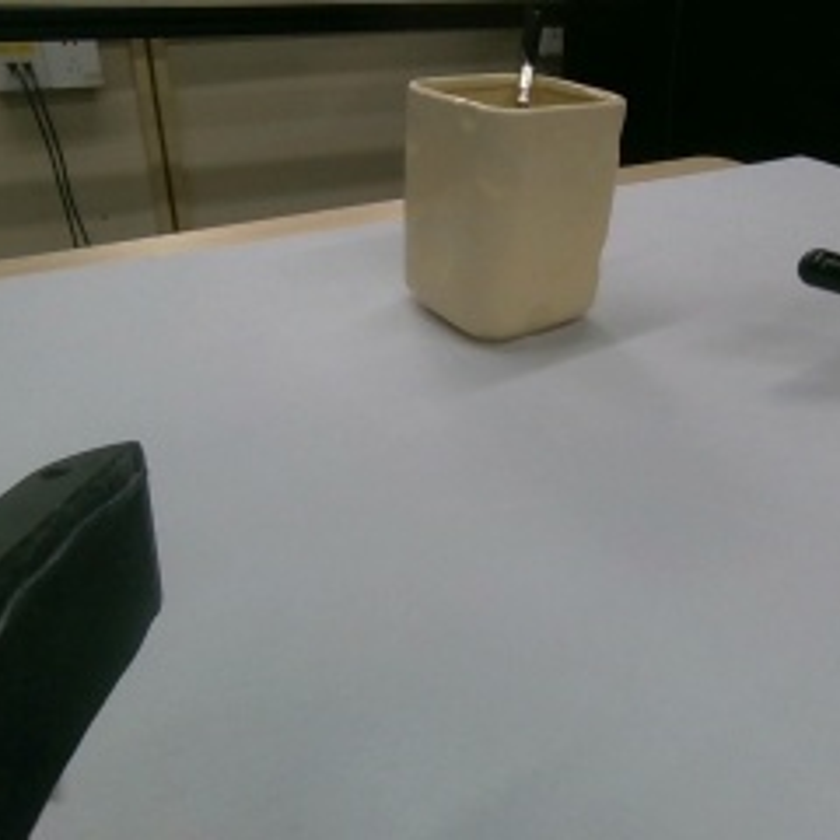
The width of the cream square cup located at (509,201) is 9.6 centimeters.
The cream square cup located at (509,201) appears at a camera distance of 32.3 centimeters.
